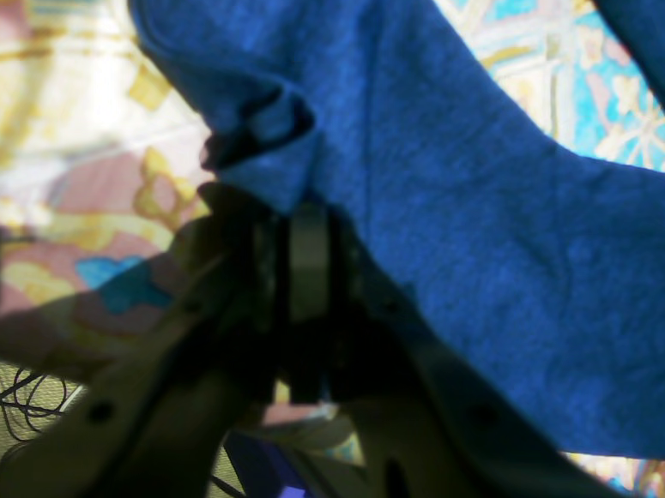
The distance from the camera to the spot at pixel <88, 351> is 0.099m.
Out of the spot at pixel <125, 372> and the spot at pixel <121, 6>, closest to the camera is the spot at pixel <125, 372>.
distance from the spot at pixel <417, 463> to the spot at pixel <88, 351> is roughly 0.073m
The distance between the lens and the spot at pixel <417, 463> is 0.069m.
distance from the spot at pixel <121, 6> to the spot at pixel <392, 321> is roughly 0.080m
In camera coordinates, the spot at pixel <392, 321> has a depth of 0.082m.
